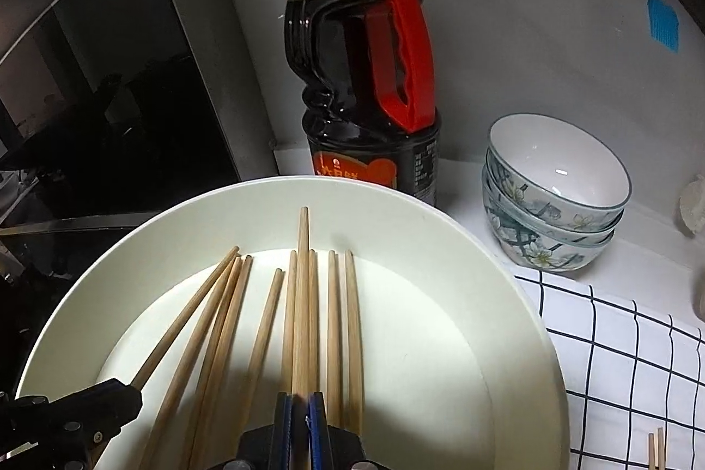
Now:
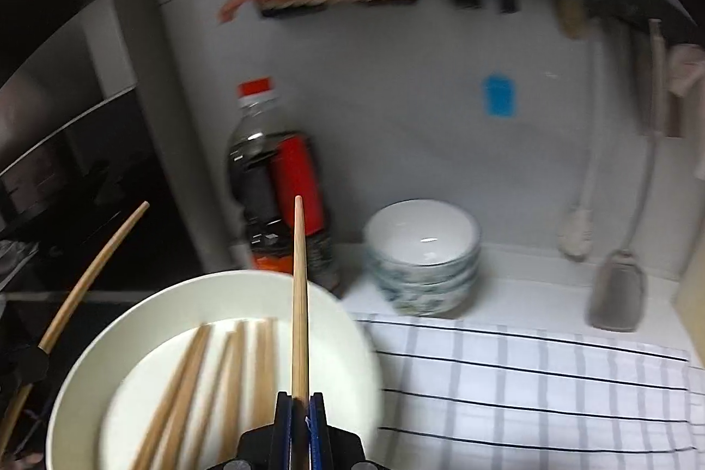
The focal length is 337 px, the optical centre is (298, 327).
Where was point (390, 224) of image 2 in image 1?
[515, 139]
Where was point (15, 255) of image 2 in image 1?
[16, 186]
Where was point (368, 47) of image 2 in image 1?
out of view
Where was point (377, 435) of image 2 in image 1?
[498, 445]
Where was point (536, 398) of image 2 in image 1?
[660, 402]
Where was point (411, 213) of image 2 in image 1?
[538, 131]
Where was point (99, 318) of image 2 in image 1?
[101, 247]
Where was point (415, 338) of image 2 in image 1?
[543, 301]
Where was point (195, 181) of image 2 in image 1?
[232, 60]
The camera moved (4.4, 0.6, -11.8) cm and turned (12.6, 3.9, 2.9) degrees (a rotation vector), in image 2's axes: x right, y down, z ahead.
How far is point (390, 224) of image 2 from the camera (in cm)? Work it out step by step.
In image 1: (515, 139)
Lens distortion: too large to triangulate
Estimated depth ≈ 33.6 cm
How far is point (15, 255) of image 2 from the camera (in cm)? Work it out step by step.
In image 1: (16, 186)
Lens distortion: too large to triangulate
Estimated depth ≈ 83.7 cm
